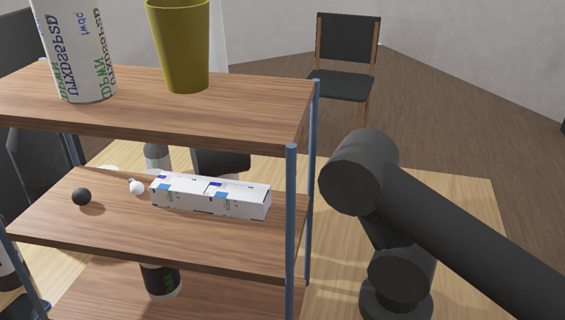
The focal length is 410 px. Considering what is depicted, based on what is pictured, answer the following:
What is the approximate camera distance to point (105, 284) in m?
0.755

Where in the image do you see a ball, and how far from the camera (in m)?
(81, 196), 0.622 m

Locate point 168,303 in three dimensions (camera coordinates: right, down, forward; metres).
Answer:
(-0.199, 0.250, 0.721)

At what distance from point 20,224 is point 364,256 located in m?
0.606

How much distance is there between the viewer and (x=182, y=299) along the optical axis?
2.384ft

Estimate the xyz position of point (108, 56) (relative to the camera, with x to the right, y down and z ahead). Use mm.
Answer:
(-206, -122, 486)

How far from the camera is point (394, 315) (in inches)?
26.66

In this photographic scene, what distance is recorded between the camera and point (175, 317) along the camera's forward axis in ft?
2.283

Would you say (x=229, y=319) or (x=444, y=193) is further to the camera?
(x=444, y=193)

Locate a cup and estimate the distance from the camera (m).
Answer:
[181, 42], 0.474 m

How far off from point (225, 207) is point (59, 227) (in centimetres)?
24.1

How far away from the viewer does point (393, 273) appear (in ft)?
2.028

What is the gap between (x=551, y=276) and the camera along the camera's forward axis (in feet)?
1.517

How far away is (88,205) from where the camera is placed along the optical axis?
25.16 inches

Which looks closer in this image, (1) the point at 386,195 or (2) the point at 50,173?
(1) the point at 386,195

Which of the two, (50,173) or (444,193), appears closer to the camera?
(50,173)

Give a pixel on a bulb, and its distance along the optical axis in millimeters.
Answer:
(136, 187), 648 millimeters

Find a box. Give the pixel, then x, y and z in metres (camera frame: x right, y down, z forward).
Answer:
(211, 195), at (-0.104, 0.052, 0.602)

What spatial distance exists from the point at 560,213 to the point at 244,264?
2.408m

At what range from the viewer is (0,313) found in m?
0.712

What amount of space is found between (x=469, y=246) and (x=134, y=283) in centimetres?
57.5
